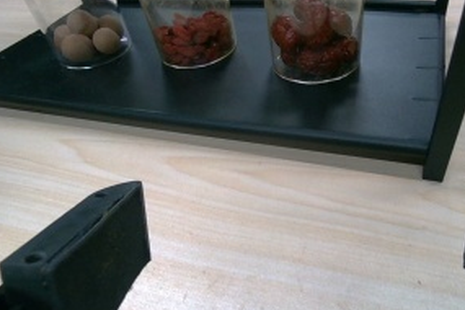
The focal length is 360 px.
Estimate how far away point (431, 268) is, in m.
0.148
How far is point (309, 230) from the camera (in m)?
0.169
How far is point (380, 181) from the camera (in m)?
0.186
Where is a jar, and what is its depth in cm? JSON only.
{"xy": [314, 4], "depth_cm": 21.0}
